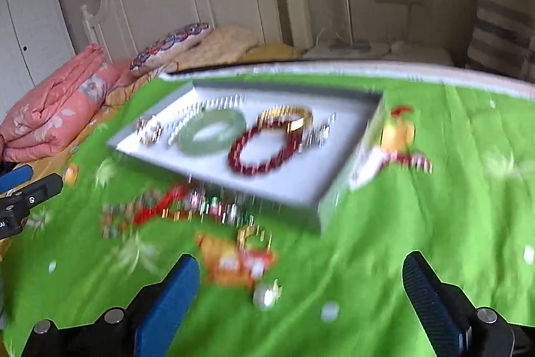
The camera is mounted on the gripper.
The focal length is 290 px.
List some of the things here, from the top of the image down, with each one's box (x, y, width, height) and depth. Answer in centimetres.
1. patterned pillow: [130, 23, 82, 54], 86.8 cm
2. white jewelry tray: [108, 80, 276, 151], 23.2 cm
3. gold bangle: [257, 105, 56, 28], 28.7 cm
4. green jade bangle: [175, 109, 72, 48], 28.5 cm
5. silver hair clip: [135, 117, 29, 30], 33.8 cm
6. red bead bracelet: [228, 119, 75, 57], 26.7 cm
7. colorful beaded bracelet: [102, 185, 153, 54], 22.5 cm
8. gold ring: [237, 224, 35, 26], 20.7 cm

